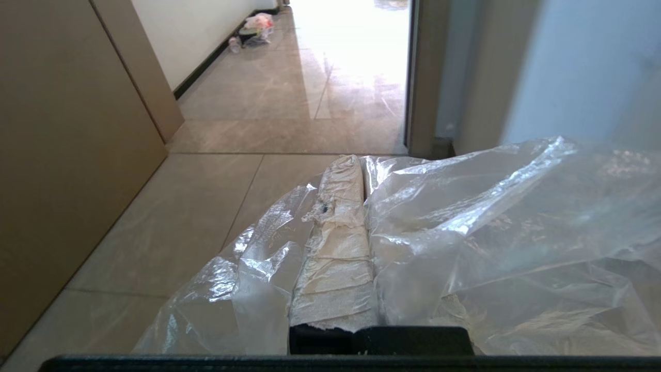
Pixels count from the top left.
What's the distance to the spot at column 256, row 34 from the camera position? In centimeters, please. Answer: It's 214.5 centimeters away.
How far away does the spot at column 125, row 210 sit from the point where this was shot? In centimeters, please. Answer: It's roughly 112.1 centimeters from the lens.
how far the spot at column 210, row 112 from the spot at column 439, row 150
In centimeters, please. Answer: Close to 105.3 centimeters.
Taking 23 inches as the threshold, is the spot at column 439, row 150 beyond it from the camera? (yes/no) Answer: Yes.
